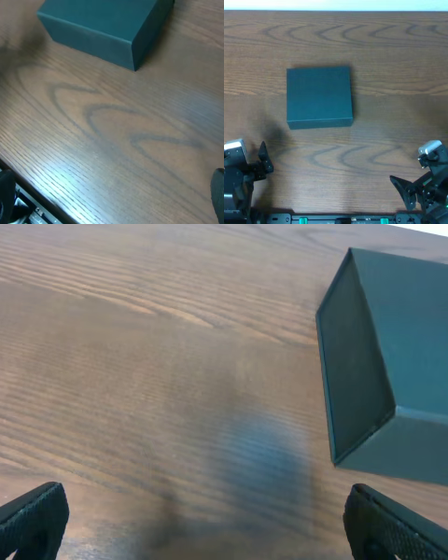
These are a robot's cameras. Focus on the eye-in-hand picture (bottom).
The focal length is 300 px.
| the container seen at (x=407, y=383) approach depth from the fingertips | 4 inches |
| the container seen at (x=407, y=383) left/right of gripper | right |
